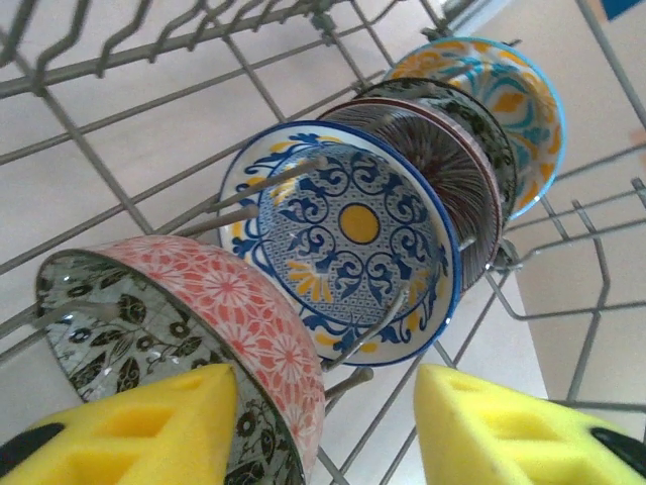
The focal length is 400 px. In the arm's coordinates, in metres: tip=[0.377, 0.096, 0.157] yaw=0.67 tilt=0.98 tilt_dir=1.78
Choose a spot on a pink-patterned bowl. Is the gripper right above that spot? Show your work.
Pink-patterned bowl: at (233, 303)
Spot straight below the gripper: (296, 385)
Offset right in the image: about -0.018 m
Offset up in the image: about 0.021 m
Image right, in the arm's axes = (cos(yaw), sin(yaw)) = (cos(0.67), sin(0.67)) = (0.784, 0.621)
Image up, in the arm's axes = (-sin(yaw), cos(yaw)) = (-0.621, 0.784)
Move = offset right * image right + offset up * image up = -0.018 * (0.784, 0.621) + 0.021 * (-0.621, 0.784) = (-0.027, 0.005) m
Goal = tip + move = (0.377, 0.096) + (-0.027, 0.005) = (0.350, 0.101) m
Distance to move = sqrt((-0.027)^2 + 0.005^2) = 0.027 m
Lined up (within 0.02 m)? 0.027 >= 0.02, so no
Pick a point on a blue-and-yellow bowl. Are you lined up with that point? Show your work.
Blue-and-yellow bowl: at (354, 233)
Spot straight below the gripper: (296, 385)
Offset right in the image: about 0.071 m
Offset up in the image: about 0.082 m
Image right, in the arm's axes = (cos(yaw), sin(yaw)) = (cos(0.67), sin(0.67)) = (0.784, 0.621)
Image up, in the arm's axes = (-sin(yaw), cos(yaw)) = (-0.621, 0.784)
Move = offset right * image right + offset up * image up = 0.071 * (0.784, 0.621) + 0.082 * (-0.621, 0.784) = (0.005, 0.108) m
Goal = tip + move = (0.377, 0.096) + (0.005, 0.108) = (0.382, 0.204) m
Distance to move = sqrt(0.005^2 + 0.108^2) = 0.108 m
Lined up (within 0.02 m)? 0.108 >= 0.02, so no
